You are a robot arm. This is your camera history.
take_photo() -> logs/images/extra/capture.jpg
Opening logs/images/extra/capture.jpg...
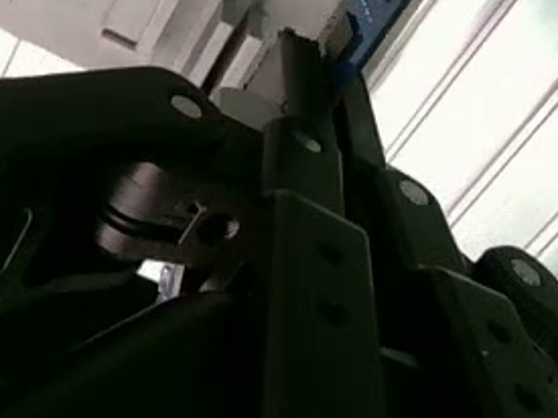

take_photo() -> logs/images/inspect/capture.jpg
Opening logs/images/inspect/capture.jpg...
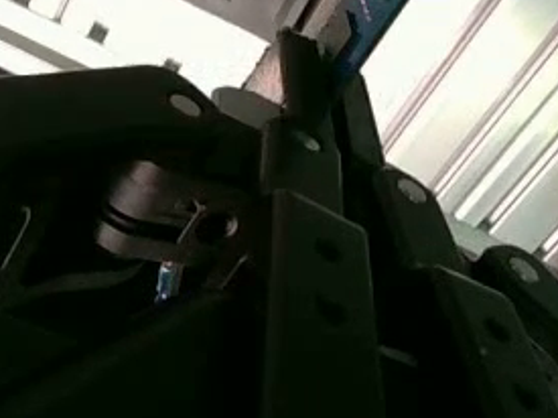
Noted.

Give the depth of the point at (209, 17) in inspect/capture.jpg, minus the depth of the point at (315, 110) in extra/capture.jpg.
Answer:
9.5 in
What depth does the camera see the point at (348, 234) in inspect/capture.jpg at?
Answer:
4.1 in
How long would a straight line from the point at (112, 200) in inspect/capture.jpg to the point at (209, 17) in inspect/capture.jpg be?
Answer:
11.3 in
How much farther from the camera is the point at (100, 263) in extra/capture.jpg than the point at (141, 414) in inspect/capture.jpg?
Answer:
1.4 in
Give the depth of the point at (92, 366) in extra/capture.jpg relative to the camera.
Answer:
3.0 in
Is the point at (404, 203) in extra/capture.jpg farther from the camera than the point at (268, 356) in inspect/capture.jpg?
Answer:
yes
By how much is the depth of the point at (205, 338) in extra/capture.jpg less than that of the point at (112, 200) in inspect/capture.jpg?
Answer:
1.0 in
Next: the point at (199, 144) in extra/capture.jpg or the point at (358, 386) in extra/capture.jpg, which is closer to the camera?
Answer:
the point at (358, 386) in extra/capture.jpg
